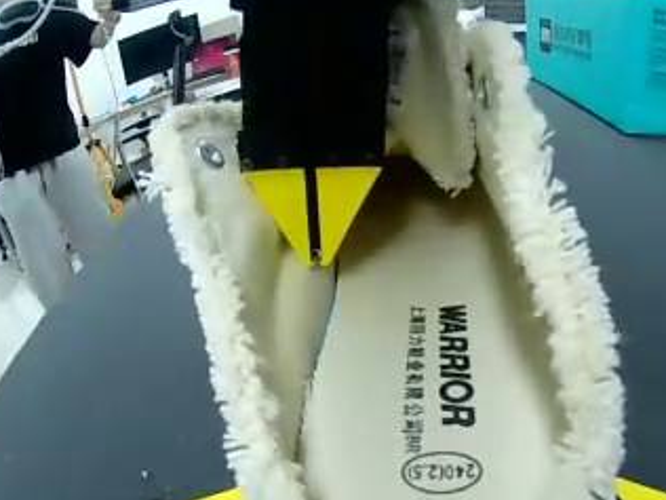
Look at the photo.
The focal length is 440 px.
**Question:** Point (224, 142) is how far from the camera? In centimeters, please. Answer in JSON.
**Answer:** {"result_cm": 14.4}

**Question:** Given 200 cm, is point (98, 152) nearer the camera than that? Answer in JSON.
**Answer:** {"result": false}

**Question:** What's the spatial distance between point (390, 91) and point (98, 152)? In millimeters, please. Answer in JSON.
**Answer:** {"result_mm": 2873}

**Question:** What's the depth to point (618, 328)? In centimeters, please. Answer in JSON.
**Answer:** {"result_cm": 14.0}

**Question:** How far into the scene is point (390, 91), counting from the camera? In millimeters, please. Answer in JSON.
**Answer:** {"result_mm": 138}

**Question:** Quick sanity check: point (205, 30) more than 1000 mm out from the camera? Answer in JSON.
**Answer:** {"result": true}

